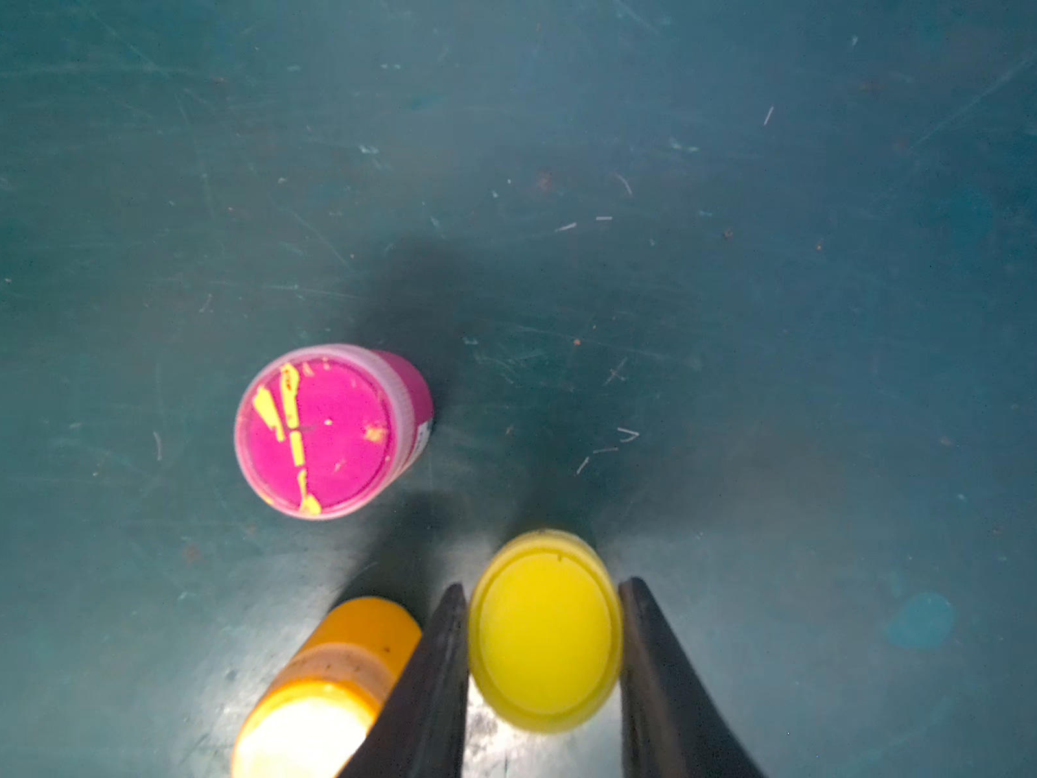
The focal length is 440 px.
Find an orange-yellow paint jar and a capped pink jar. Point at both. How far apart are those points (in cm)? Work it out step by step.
Orange-yellow paint jar: pixel (332, 673), depth: about 9.3 cm
Capped pink jar: pixel (323, 432), depth: about 8.9 cm
Gap in the image plane: about 4.8 cm
Depth gap = 9.3 - 8.9 = 0.4 cm
Straight-line distance = sqrt(gap in the image plane^2 + depth gap^2) = sqrt(4.8^2 + 0.4^2) = 4.8 cm
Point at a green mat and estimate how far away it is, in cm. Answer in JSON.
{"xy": [789, 270], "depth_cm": 13.0}
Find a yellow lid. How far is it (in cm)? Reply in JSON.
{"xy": [543, 630], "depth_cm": 8.8}
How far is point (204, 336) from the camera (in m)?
0.12
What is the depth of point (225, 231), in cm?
12.4
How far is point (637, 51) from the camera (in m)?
0.13
